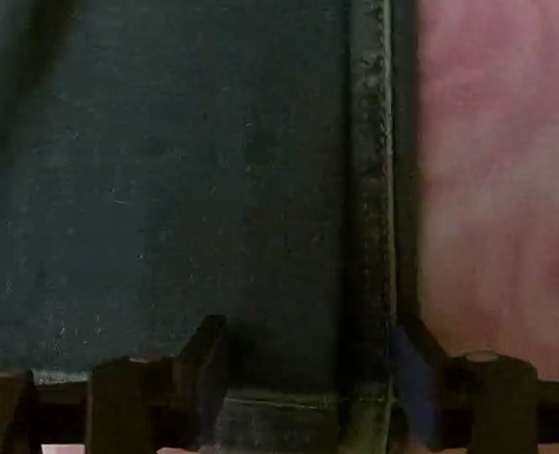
What depth does the camera see the surface at x=403, y=183 at? 167 millimetres
Along the viewing direction, how far away is the surface at x=74, y=338? 180 millimetres
Estimate the real-world distance between the surface at x=401, y=289 and the surface at x=74, y=338. 97 millimetres
How far does the surface at x=51, y=149 lie from the point of view of this shot? 177 millimetres
If I'm looking through this camera, how far away is the surface at x=470, y=312? 161 millimetres
